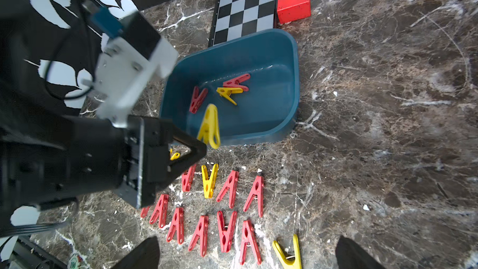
### The checkered board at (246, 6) is the target. How far do I shift sideways and vertically to align? A rough figure will do. Say it as you would aloud.
Two millimetres left / one hundred fifty-seven millimetres up

### Along the approach direction, how far is the checkered board past the fingertips? A rough figure will do. Say it as you would aloud.
Three hundred eighty-two millimetres

### How far forward along the gripper's axis does the storage box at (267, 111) sit relative to the gripper's fingertips? A rough figure will do. Say it as you would aloud.
Two hundred forty-one millimetres

### how far should the hand go to the side and up or down to be in front of the red block
A rough figure will do. Say it as you would aloud.
Eighty-four millimetres right / one hundred forty-nine millimetres up

### can u tell if the storage box is left or right of gripper
Right

### What is the remaining forward travel for the fingers to reach the red block? A rough figure will do. Say it as you would aloud.
Three hundred thirty millimetres

